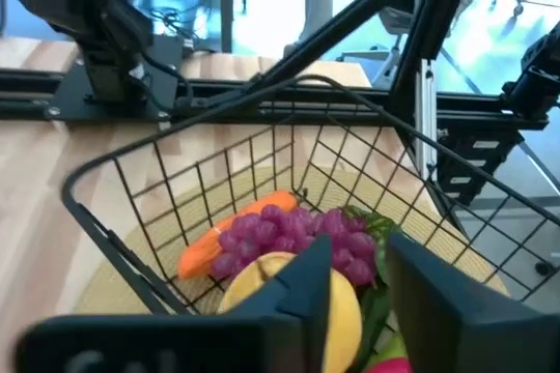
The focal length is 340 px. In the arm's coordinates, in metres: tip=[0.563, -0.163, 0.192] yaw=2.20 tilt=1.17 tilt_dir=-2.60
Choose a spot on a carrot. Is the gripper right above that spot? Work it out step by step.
Carrot: at (197, 257)
Where the gripper would land: below the picture
Offset right in the picture ≈ -0.086 m
Offset up in the picture ≈ 0.089 m
Picture right, in the arm's axes = (cos(yaw), sin(yaw)) = (cos(2.20), sin(2.20)) = (-0.589, 0.808)
Picture up, in the arm's axes = (-sin(yaw), cos(yaw)) = (-0.808, -0.589)
Move = offset right × picture right + offset up × picture up = -0.086 × (-0.589, 0.808) + 0.089 × (-0.808, -0.589) = (-0.021, -0.122) m
Goal = tip + move = (0.563, -0.163) + (-0.021, -0.122) = (0.542, -0.285) m
Length of the move = √((-0.021)² + (-0.122)²) = 0.124 m
Lined up (within 0.02 m)? 0.124 ≥ 0.02, so no
